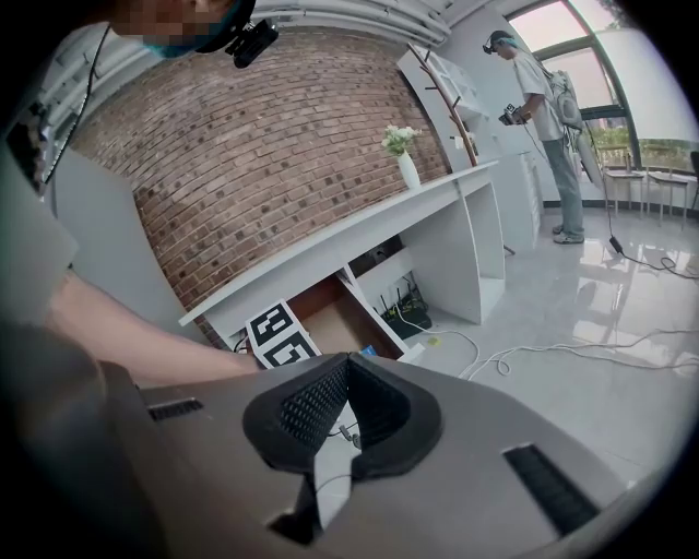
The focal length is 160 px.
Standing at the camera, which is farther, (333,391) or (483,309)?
(483,309)

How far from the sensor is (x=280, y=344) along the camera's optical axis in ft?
0.574

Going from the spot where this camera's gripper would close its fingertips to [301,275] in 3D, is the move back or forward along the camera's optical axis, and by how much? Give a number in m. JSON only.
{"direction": "forward", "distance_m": 0.224}

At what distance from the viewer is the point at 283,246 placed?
795mm

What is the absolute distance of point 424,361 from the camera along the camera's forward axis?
727mm

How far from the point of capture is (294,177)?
0.754m

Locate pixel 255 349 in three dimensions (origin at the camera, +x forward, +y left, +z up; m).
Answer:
(0.164, 0.108, -0.081)

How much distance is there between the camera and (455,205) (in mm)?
533

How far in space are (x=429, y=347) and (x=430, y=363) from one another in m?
0.090

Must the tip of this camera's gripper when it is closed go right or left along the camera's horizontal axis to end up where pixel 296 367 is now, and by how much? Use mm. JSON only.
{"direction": "left", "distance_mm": 22}

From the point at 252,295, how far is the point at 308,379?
0.282 meters

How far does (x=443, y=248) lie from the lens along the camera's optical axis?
0.699m

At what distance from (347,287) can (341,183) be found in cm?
73.9

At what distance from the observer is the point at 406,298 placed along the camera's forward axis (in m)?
1.100

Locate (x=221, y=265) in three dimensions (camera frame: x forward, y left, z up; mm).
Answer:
(683, 630, 63)

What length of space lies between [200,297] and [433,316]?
1296 millimetres

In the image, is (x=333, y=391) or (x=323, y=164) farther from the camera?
(x=323, y=164)

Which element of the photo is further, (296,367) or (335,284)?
(335,284)

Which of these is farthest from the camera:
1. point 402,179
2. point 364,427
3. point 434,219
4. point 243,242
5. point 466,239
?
point 402,179

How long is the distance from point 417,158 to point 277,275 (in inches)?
53.13

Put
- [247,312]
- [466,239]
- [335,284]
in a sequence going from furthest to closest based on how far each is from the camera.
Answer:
[466,239]
[335,284]
[247,312]

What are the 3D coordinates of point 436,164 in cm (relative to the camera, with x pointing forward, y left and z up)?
(113.5, -72.3, 96.8)

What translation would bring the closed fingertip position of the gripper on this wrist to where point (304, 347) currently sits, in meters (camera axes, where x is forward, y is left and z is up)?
(0.080, 0.049, -0.030)

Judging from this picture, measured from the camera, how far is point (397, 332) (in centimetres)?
94.6

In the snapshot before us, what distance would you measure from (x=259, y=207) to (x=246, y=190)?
0.368ft

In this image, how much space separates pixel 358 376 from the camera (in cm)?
8.5

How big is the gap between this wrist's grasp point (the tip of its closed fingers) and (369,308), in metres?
0.227
